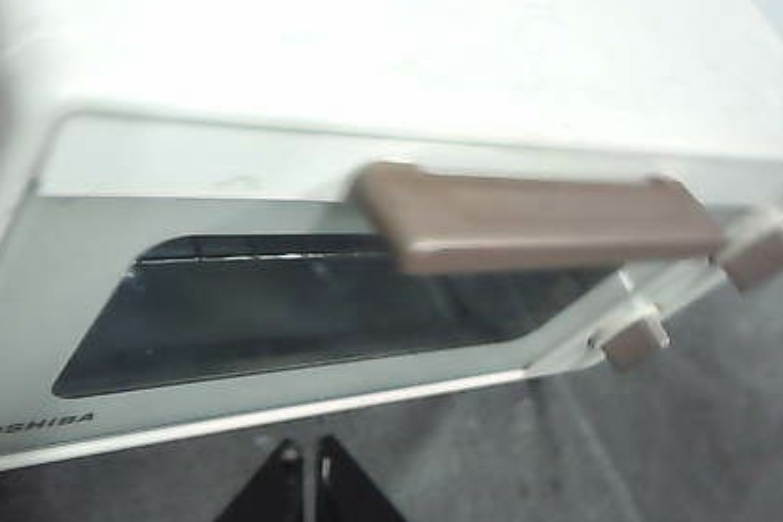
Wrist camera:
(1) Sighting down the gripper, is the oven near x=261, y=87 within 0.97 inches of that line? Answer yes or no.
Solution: No.
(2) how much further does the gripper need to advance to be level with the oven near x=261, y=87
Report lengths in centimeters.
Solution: ~6 centimeters.
